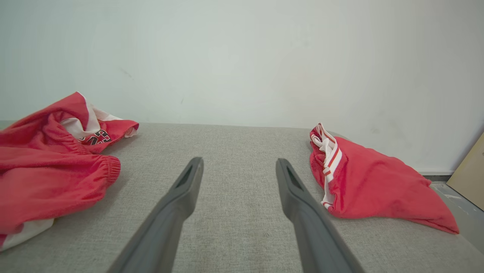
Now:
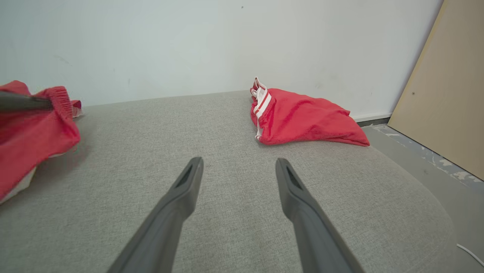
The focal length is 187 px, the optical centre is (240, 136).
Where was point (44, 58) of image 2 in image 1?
[110, 70]
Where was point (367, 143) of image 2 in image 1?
[457, 231]
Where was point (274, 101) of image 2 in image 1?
[346, 159]
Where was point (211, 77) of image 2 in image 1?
[261, 107]
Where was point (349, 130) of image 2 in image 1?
[437, 212]
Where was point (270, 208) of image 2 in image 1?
out of view
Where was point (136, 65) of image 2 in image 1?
[191, 87]
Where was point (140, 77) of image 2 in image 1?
[193, 98]
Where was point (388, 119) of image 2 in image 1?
[448, 177]
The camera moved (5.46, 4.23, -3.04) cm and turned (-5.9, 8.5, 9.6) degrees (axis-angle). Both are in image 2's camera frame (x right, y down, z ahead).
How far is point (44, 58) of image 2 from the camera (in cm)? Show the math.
In image 1: (110, 70)
Lens distortion: too large to triangulate
Depth ≈ 49.6 cm
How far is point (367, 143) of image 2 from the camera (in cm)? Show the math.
In image 1: (457, 231)
Lens distortion: too large to triangulate
Depth ≈ 31.7 cm
